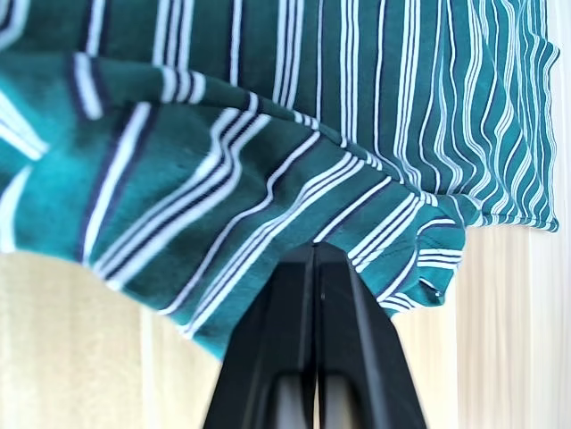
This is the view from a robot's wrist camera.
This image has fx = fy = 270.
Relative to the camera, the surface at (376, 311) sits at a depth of 6.4cm.
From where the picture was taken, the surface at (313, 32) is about 14.1cm away.
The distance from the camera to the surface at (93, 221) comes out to 10.0cm.
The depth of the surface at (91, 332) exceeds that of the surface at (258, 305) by 5.2cm.
